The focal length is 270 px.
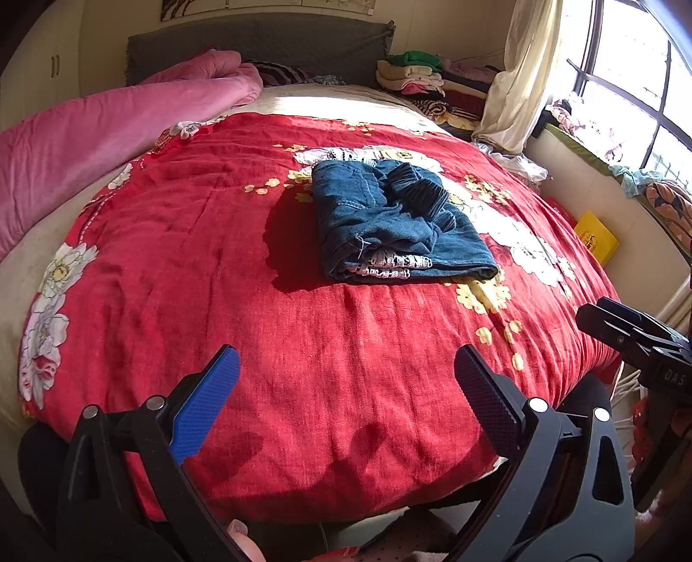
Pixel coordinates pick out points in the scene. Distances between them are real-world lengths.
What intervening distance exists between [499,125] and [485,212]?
1.555 meters

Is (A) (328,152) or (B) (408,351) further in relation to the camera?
(A) (328,152)

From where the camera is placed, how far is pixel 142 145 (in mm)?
418

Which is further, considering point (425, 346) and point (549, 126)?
point (549, 126)

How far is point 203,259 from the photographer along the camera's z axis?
22.9cm

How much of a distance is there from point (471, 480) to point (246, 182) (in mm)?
433

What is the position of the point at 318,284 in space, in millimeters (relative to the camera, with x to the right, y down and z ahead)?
(-23, 7, 228)

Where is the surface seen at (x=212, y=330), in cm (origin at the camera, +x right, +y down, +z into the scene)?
(-10.1, 4.1, 18.3)

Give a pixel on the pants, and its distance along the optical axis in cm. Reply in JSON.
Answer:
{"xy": [398, 225], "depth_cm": 20.6}

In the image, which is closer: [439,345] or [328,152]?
[439,345]

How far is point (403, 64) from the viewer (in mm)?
1379

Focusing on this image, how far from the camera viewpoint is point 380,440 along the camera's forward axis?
0.523 ft

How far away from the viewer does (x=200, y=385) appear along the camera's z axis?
2.99 inches

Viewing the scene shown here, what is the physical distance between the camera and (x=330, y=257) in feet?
0.693

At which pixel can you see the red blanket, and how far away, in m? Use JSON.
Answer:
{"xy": [225, 277], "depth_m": 0.219}

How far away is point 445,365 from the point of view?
0.197 m

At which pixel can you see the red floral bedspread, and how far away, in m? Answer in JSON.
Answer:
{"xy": [182, 268], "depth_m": 0.217}

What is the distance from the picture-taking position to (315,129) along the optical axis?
54.4 cm

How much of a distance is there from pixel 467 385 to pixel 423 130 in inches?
32.14

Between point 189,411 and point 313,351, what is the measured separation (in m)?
0.128

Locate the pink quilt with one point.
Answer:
(100, 138)
